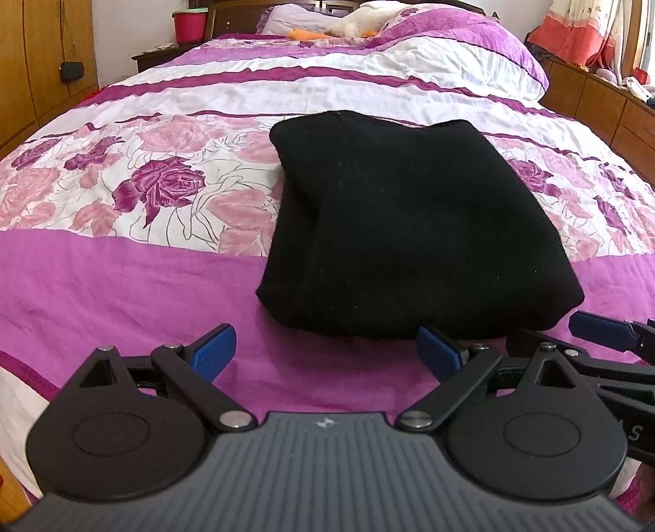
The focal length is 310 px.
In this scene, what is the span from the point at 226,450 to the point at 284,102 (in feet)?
1.58

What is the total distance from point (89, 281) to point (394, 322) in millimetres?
207

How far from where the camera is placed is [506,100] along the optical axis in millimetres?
701

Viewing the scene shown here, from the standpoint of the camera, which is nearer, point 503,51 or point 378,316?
point 378,316

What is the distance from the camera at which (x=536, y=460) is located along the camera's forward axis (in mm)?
38

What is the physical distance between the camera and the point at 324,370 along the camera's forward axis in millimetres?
151

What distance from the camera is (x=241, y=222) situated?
0.23 m

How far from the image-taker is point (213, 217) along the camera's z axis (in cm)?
22.5

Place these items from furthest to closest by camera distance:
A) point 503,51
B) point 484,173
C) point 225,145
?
point 503,51, point 225,145, point 484,173

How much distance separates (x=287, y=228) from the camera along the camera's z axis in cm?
17.5

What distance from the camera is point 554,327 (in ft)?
0.57

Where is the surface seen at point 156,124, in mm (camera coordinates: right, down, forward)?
(-242, -189, 359)

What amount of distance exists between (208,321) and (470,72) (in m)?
1.00

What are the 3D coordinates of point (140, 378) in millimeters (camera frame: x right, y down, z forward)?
(-62, 40, 82)

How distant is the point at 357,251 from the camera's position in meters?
0.15

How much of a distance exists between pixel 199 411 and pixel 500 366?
0.290ft

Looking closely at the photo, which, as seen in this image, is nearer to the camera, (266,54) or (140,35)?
(266,54)

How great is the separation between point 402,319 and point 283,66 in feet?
2.57

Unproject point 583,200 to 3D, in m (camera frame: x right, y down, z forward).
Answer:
(0.357, -0.078, 0.308)

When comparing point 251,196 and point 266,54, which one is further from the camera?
point 266,54

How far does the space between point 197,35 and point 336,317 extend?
2.23 meters

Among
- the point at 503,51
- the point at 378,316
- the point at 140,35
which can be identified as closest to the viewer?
the point at 378,316

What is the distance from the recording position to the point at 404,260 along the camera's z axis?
0.516ft
